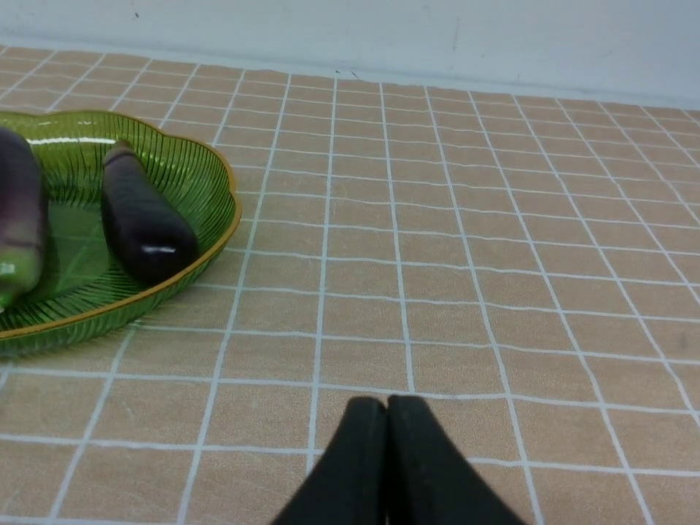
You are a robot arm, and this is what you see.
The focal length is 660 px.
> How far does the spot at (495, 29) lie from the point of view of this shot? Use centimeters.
approx. 69.0 cm
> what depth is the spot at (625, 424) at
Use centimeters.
approx. 31.2 cm
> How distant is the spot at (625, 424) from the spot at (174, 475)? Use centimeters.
approx. 20.7 cm
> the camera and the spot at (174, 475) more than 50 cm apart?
no
